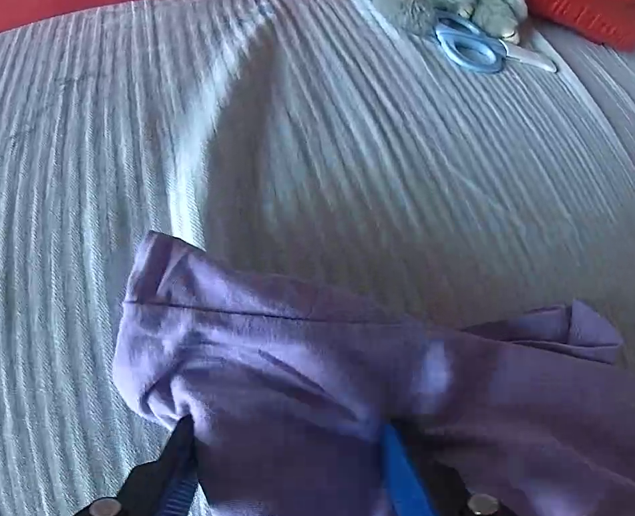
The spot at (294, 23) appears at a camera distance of 234 millimetres.
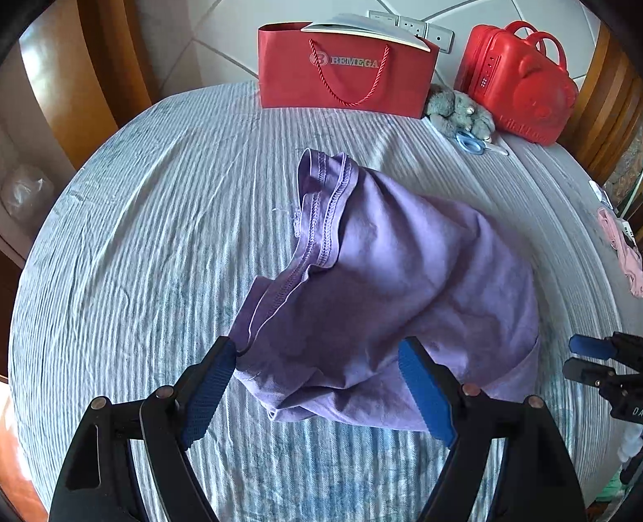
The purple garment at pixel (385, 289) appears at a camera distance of 176 millimetres.
